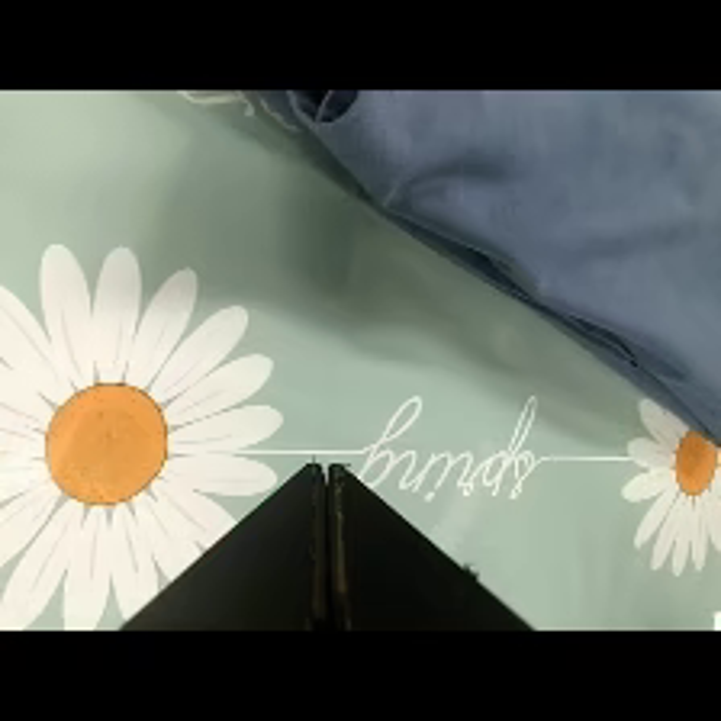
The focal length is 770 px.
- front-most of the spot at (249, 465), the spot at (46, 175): The spot at (46, 175)
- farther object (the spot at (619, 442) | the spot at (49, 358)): The spot at (619, 442)
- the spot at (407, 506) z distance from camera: 30.4 centimeters
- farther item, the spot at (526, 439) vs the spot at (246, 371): The spot at (526, 439)
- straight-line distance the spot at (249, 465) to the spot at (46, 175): 11.1 centimeters
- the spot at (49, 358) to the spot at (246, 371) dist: 6.4 centimeters
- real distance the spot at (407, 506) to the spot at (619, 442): 13.1 centimeters
